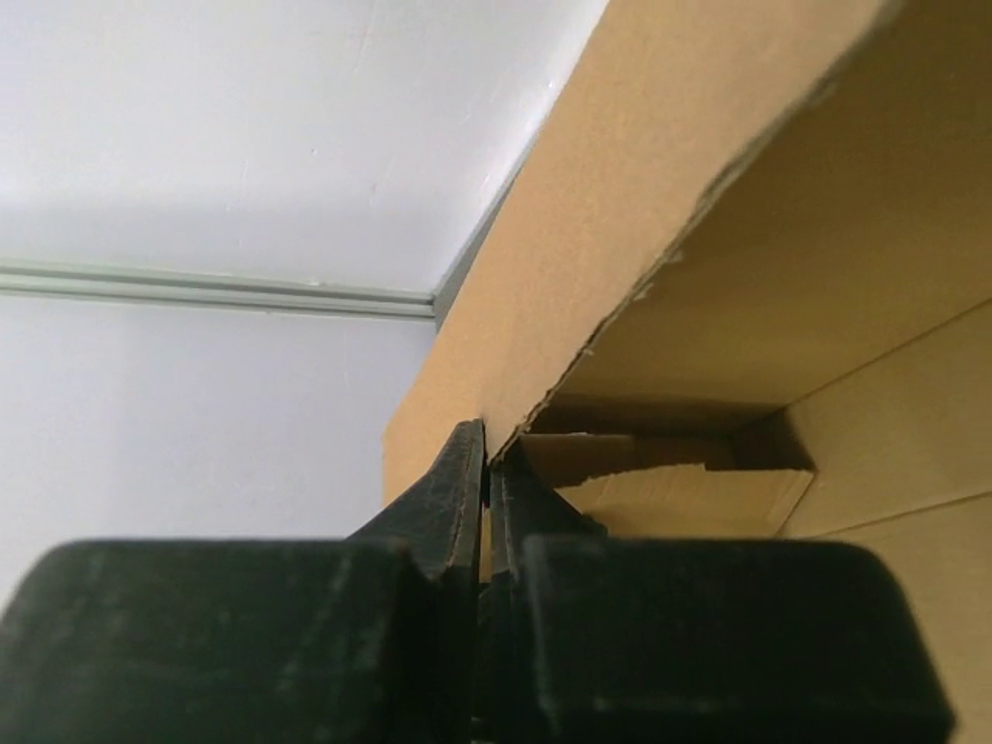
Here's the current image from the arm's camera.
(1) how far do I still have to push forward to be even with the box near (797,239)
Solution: 2.2 in
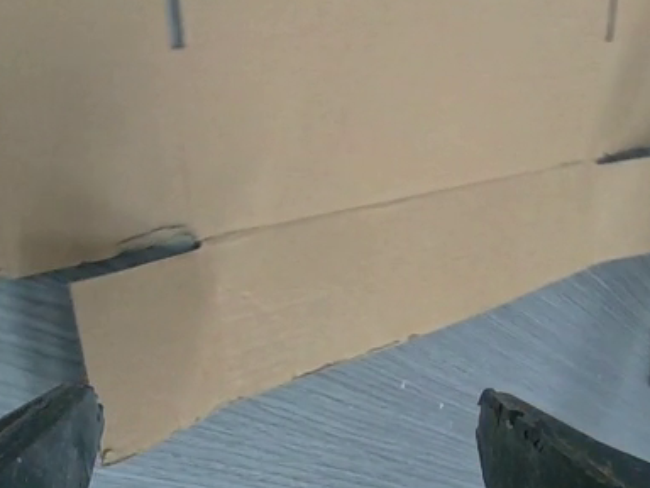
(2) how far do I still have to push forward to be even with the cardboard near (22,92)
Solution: 3.3 in
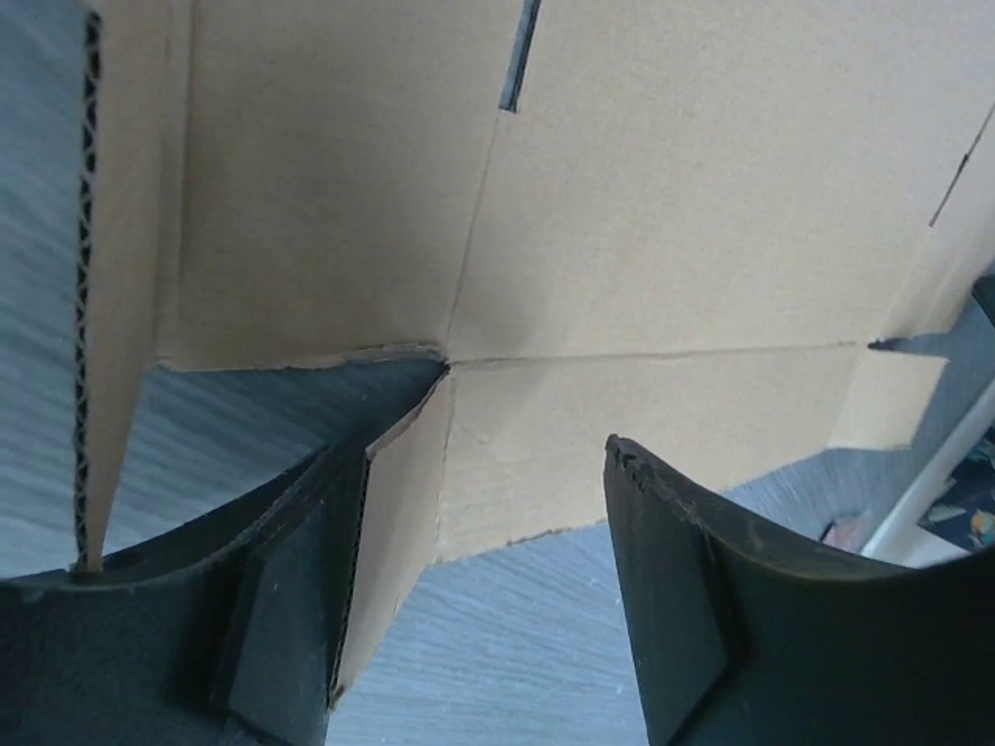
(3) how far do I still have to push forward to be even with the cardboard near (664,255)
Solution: 2.6 in
